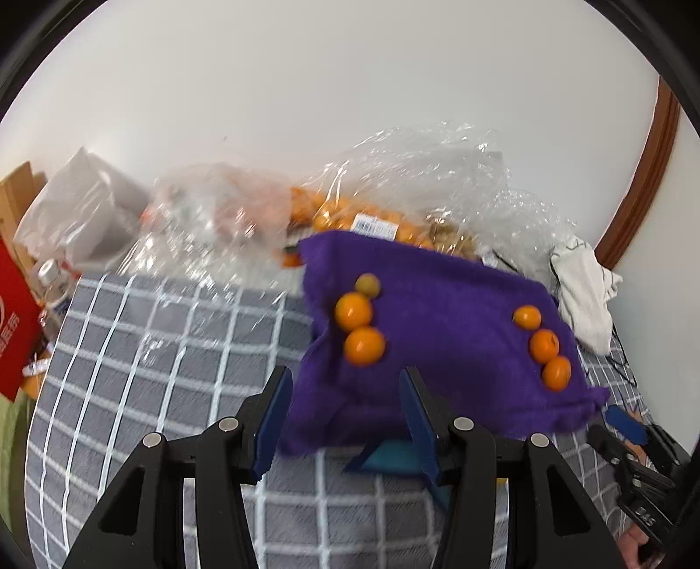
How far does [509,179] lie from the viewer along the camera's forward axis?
0.367 meters

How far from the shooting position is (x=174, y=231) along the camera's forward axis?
23.2 cm

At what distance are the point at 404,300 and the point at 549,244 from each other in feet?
1.130

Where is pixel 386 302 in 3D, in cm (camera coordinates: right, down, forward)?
(4.4, -0.2, 28.4)

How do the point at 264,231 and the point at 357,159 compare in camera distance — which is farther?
the point at 357,159

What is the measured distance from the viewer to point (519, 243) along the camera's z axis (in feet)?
1.290

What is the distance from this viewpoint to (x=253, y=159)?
1.171 ft

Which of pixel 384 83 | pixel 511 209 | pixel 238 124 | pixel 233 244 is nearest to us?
pixel 233 244

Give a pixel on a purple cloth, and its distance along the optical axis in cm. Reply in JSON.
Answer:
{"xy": [438, 333], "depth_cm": 27.0}

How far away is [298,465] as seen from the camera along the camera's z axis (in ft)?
0.542

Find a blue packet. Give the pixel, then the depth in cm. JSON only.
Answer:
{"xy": [394, 458], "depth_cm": 18.1}

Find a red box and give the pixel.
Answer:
(13, 324)

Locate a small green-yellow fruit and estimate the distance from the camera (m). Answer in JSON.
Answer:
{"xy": [368, 285], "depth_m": 0.270}

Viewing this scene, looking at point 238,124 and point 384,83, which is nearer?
point 384,83

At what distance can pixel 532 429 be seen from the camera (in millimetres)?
195

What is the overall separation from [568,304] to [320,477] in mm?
439

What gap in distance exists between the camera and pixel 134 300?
0.210 metres

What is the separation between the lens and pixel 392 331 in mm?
259

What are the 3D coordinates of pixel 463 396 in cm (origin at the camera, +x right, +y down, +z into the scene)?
(11.1, 8.7, 22.5)

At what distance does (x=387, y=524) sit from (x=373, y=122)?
1.509 feet

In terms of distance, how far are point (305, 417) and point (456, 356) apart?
0.173 metres
